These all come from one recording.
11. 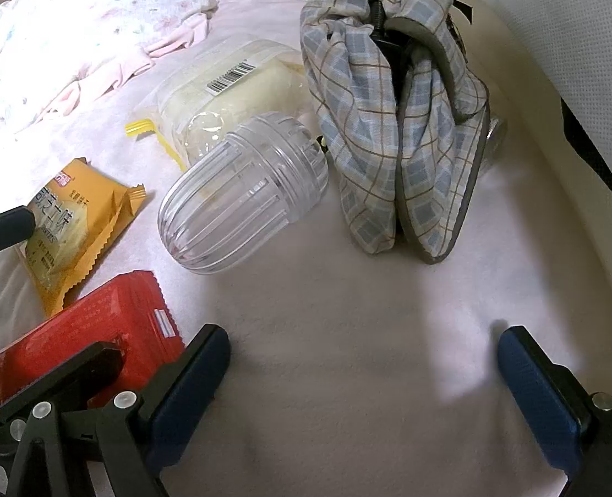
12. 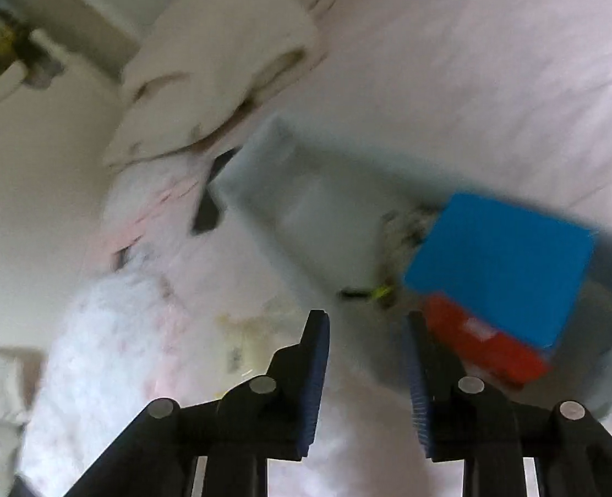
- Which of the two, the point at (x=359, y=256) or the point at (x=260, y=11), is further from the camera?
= point at (x=260, y=11)
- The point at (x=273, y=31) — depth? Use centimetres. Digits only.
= 56.7
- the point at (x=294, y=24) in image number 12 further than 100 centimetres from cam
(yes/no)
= no
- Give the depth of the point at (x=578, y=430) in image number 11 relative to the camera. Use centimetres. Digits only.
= 4.8
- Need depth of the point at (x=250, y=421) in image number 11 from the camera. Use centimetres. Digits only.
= 9.7
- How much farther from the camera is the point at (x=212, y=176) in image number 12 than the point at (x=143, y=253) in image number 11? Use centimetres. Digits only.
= 48.9
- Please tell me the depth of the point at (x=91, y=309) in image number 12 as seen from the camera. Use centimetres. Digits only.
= 55.1
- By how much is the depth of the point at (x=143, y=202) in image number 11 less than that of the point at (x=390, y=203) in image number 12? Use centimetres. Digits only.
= 14.7
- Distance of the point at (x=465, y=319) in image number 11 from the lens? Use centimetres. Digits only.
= 10.3
